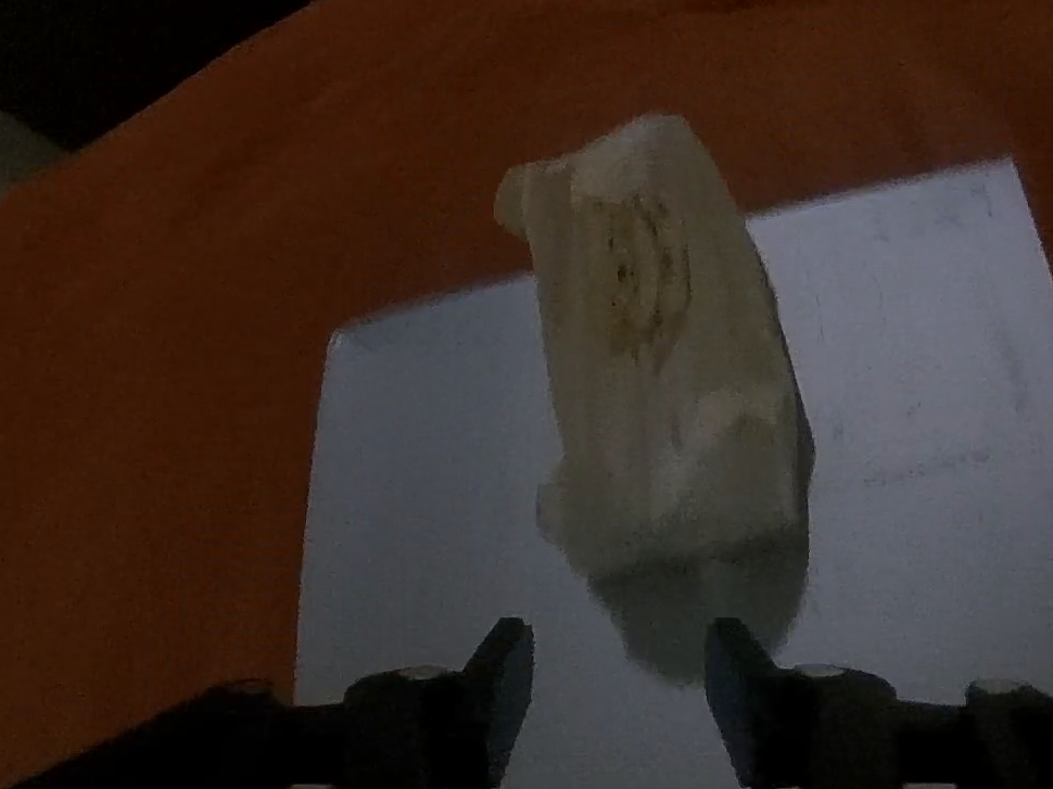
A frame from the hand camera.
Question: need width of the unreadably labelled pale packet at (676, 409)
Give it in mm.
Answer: 75 millimetres

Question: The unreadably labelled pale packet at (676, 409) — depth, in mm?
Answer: 235 millimetres

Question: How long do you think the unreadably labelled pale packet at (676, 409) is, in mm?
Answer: 138 millimetres

